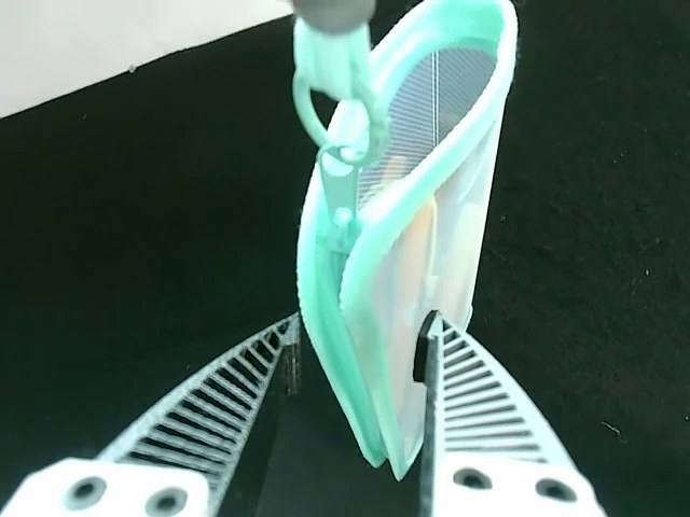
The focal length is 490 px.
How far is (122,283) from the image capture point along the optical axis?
0.350 meters

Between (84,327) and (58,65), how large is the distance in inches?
9.53

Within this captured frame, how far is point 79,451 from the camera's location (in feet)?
1.040

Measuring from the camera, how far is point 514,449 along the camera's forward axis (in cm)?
8.5

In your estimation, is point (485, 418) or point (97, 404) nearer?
point (485, 418)

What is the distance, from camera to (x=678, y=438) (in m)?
0.281

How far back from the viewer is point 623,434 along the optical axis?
0.937 ft

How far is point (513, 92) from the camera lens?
0.362 meters

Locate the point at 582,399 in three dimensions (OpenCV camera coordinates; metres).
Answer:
(0.148, 0.088, 0.293)

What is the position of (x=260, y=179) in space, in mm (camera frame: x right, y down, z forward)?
(-55, -54, 365)

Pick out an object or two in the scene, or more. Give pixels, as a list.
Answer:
- mesh panel [431,97]

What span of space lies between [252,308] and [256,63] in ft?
0.671

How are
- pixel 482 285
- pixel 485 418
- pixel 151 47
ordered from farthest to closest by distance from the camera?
pixel 151 47
pixel 482 285
pixel 485 418

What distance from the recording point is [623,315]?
0.306 m

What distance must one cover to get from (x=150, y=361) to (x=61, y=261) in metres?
0.108

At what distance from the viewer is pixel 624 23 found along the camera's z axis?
0.373 meters

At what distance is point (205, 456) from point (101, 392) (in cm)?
28.1

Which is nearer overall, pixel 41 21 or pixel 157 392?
pixel 157 392
